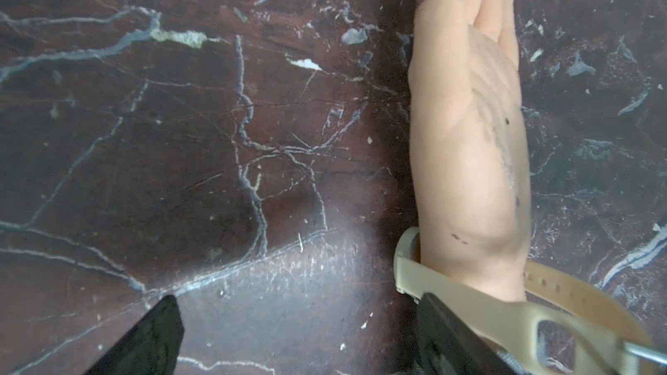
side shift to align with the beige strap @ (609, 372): 3 in right
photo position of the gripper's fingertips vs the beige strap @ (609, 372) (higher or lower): higher
